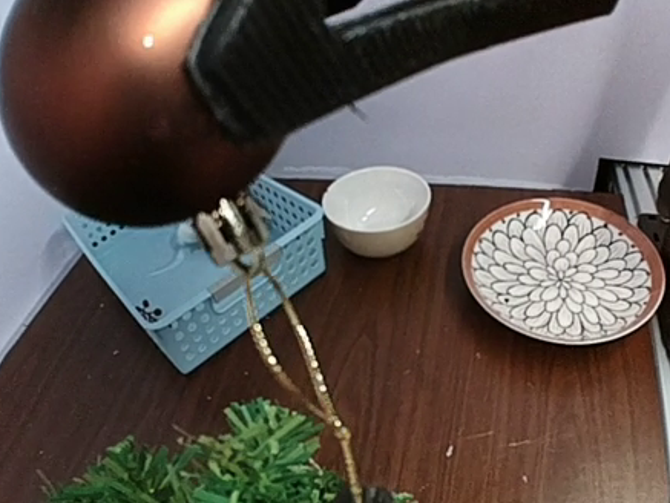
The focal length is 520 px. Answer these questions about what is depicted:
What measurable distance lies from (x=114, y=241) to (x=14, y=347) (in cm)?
19.6

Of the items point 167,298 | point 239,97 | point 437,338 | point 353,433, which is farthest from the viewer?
point 167,298

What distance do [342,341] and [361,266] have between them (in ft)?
0.345

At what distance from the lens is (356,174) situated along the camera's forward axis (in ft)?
1.914

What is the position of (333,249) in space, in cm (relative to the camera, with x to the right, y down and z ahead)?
(-0.2, -0.3, 59.3)

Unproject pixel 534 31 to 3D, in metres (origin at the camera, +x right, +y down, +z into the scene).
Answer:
(0.033, -0.037, 0.076)

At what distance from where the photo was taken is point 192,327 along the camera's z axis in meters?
0.453

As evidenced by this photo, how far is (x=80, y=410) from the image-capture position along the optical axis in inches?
18.38

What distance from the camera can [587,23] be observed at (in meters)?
0.529

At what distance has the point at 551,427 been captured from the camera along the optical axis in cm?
38.1

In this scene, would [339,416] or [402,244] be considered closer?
[339,416]

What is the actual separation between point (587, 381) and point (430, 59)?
16.50 inches

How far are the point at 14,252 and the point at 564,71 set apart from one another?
2.441 feet

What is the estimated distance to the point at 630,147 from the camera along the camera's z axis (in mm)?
615

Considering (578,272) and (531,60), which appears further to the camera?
(531,60)

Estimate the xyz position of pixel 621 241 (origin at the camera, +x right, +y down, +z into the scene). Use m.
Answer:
(0.305, -0.010, 0.490)

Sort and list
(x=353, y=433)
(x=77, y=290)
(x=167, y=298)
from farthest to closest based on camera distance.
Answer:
1. (x=77, y=290)
2. (x=167, y=298)
3. (x=353, y=433)

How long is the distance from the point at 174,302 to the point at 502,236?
369mm

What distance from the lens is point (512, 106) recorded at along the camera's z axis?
2.066 ft

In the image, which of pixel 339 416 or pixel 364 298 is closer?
pixel 339 416

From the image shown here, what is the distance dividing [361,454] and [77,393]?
0.305m

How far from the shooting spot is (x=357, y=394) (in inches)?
17.34

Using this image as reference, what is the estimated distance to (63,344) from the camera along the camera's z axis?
54.0 centimetres
